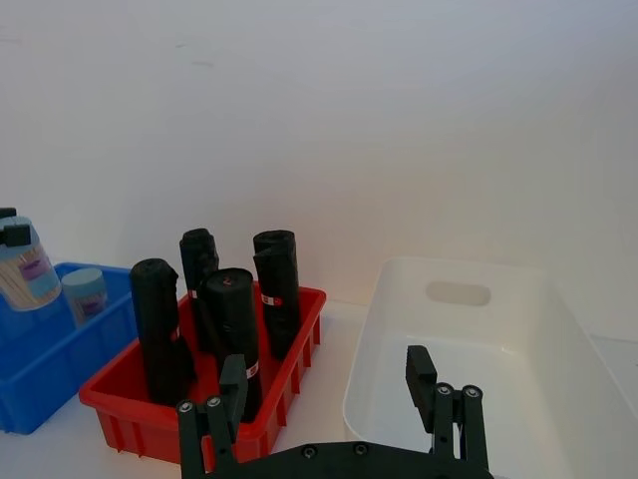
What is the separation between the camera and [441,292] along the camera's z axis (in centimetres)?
49.6

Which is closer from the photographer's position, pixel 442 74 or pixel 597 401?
pixel 597 401

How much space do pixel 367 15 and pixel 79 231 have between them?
614mm

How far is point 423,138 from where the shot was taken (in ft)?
1.611

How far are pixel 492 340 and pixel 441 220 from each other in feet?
0.546

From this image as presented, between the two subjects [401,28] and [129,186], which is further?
[129,186]

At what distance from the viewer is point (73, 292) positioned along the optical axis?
50.8cm

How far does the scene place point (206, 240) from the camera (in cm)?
45.4

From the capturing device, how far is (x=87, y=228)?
2.329 feet

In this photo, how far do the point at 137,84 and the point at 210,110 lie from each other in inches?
4.86

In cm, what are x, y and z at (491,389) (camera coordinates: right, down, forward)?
(19.4, 16.7, 43.4)

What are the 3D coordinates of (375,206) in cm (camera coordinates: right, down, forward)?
(7.9, -4.7, 54.3)

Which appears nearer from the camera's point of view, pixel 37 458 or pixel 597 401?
pixel 597 401

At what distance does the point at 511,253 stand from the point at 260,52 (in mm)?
422

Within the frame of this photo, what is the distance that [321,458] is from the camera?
0.114m

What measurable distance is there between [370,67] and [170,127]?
30.7cm

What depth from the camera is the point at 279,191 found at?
0.575 meters

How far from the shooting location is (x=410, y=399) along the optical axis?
0.425 metres

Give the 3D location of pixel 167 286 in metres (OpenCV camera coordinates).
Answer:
(-0.141, 0.044, 0.369)

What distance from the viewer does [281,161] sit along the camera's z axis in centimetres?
55.7

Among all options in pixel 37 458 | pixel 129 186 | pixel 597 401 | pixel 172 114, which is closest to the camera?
pixel 597 401

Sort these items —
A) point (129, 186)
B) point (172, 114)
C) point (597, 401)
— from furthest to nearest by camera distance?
point (129, 186), point (172, 114), point (597, 401)

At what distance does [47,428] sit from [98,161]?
16.47 inches
